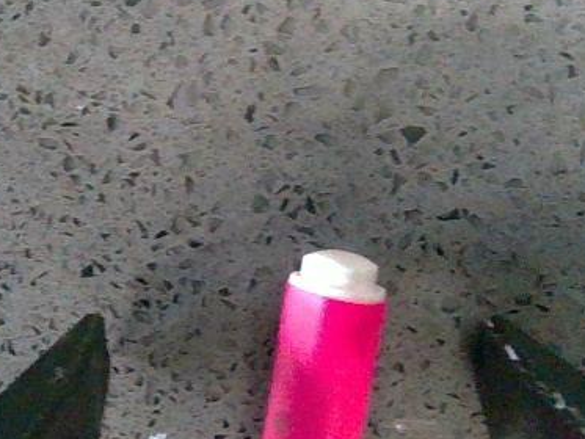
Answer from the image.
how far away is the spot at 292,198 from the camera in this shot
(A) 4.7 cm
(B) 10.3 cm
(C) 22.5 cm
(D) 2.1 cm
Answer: (B) 10.3 cm
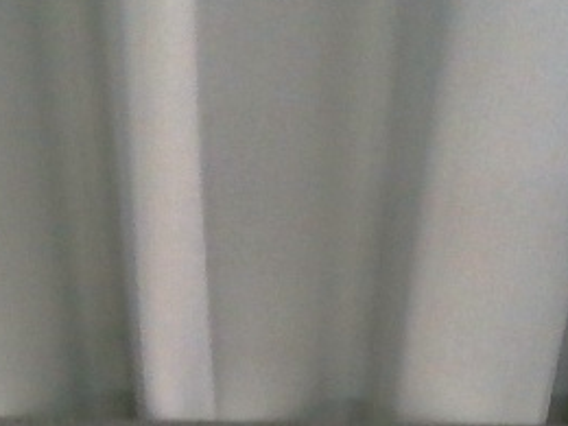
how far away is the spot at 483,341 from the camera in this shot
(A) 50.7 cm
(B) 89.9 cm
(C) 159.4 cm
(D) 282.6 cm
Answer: (A) 50.7 cm
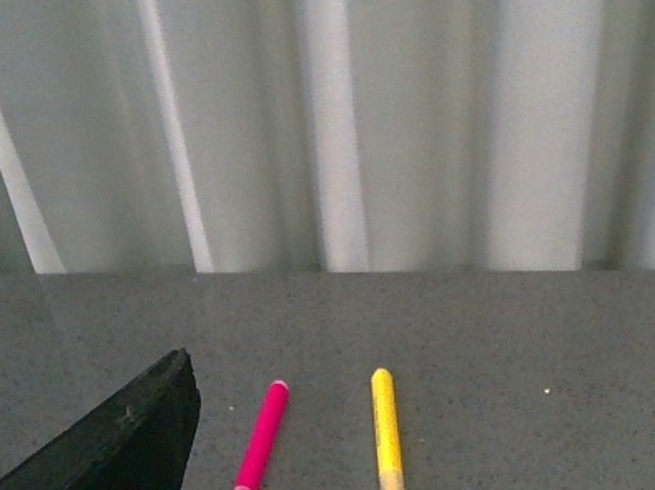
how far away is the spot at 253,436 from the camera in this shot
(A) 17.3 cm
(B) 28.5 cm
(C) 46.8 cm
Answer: (C) 46.8 cm
